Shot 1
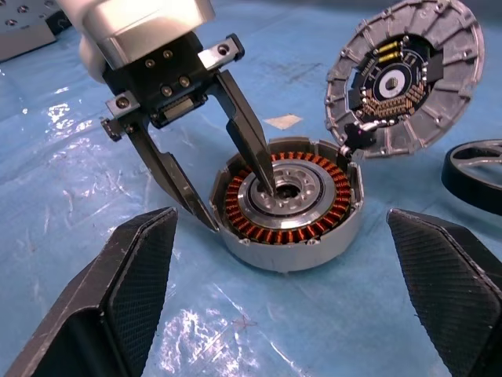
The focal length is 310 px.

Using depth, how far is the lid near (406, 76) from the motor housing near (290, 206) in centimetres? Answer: ~9.3 centimeters
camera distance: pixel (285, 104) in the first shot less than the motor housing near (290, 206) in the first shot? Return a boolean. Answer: false
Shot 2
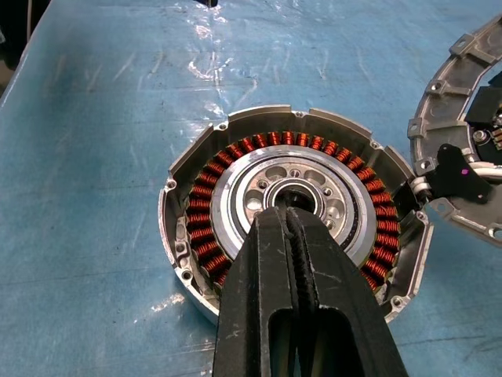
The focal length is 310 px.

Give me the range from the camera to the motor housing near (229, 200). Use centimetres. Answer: ~11.5 centimeters
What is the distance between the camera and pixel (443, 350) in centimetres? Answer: ~11.2 centimeters
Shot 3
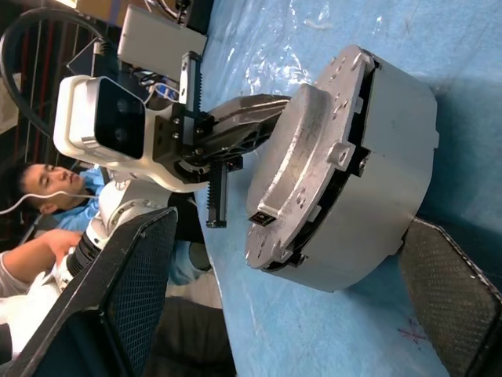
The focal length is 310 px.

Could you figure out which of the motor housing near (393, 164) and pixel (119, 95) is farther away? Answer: pixel (119, 95)
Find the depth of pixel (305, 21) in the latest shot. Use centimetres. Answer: ~22.6 centimeters
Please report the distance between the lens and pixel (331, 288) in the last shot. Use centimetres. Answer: ~10.4 centimeters
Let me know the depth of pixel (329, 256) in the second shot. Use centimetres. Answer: ~6.9 centimeters
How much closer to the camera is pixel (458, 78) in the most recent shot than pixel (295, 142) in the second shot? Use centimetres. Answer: 3.5 centimeters
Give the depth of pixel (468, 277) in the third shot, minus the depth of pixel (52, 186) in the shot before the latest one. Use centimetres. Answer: -7.7 centimeters
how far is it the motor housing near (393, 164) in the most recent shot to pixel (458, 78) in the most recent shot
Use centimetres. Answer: ~4.9 centimeters
